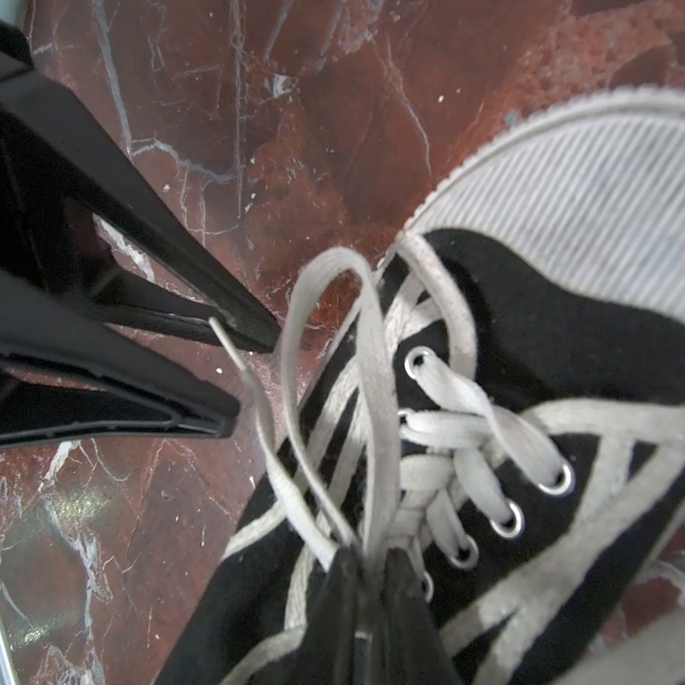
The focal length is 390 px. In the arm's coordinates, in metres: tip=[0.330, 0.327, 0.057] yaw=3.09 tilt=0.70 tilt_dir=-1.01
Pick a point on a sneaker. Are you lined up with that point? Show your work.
Sneaker: pixel (571, 329)
Where the gripper would land if lowered straight down: (419, 509)
Offset right in the image ≈ 0.047 m
Offset up in the image ≈ 0.053 m
Image right, in the arm's axes = (cos(yaw), sin(yaw)) = (cos(3.09), sin(3.09)) = (-0.999, 0.052)
Image up, in the arm's axes = (-sin(yaw), cos(yaw)) = (-0.052, -0.999)
Move = offset right × image right + offset up × image up = 0.047 × (-0.999, 0.052) + 0.053 × (-0.052, -0.999) = (-0.050, -0.051) m
Target = tip + move = (0.330, 0.327) + (-0.050, -0.051) = (0.280, 0.276) m
Length of the move = √((-0.050)² + (-0.051)²) = 0.071 m
Lined up (within 0.02 m)? 0.071 ≥ 0.02, so no
